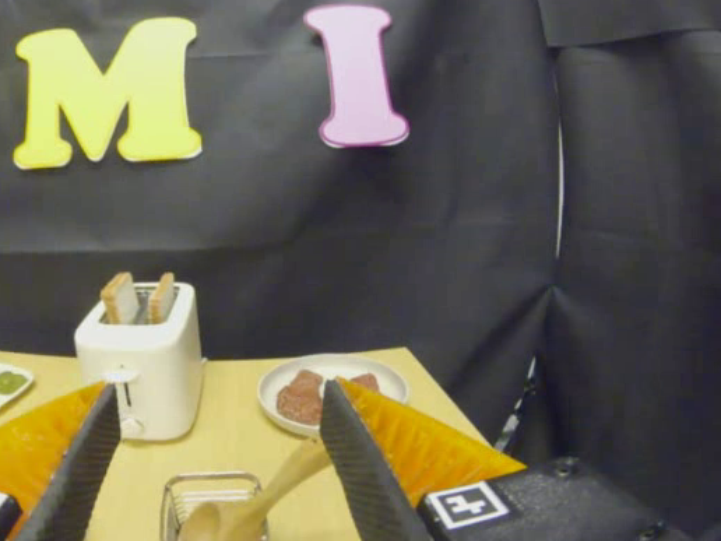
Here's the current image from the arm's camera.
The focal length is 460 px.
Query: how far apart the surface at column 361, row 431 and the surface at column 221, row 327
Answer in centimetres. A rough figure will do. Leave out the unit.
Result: 73
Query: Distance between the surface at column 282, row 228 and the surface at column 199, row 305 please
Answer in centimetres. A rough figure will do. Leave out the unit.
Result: 22
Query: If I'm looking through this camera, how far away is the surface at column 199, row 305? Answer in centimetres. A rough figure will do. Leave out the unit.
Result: 78
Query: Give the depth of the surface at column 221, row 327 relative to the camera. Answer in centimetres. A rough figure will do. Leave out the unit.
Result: 80
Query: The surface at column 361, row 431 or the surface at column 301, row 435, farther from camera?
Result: surface at column 301, row 435
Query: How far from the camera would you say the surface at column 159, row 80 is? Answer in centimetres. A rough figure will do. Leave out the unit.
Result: 68
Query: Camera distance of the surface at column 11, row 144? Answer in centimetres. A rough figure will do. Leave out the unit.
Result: 60
